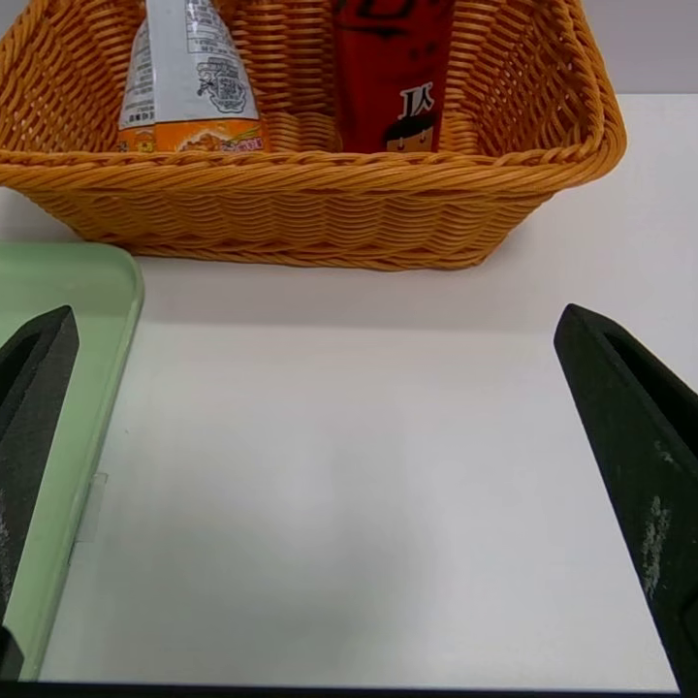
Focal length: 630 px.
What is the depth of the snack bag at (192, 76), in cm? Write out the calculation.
Real span ~ 5.9 cm
Edges: (127, 76), (246, 76)
Span in pixels = 246 - 127 = 119 px
Distance from the camera = focal length * real span / span in pixels = 630 * 5.9 / 119 = 31.2 cm
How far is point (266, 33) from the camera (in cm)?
38.2
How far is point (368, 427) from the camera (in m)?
0.280
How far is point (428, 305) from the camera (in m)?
0.319
